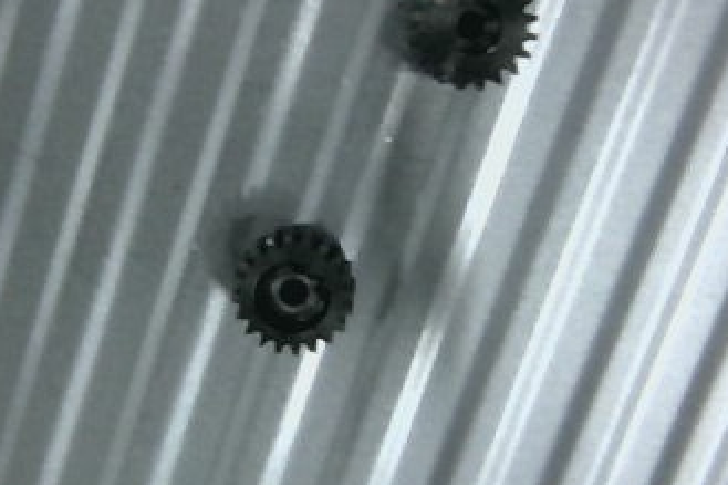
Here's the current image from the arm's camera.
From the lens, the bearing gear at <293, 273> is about 18 cm away.
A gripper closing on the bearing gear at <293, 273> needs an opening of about 2 cm.
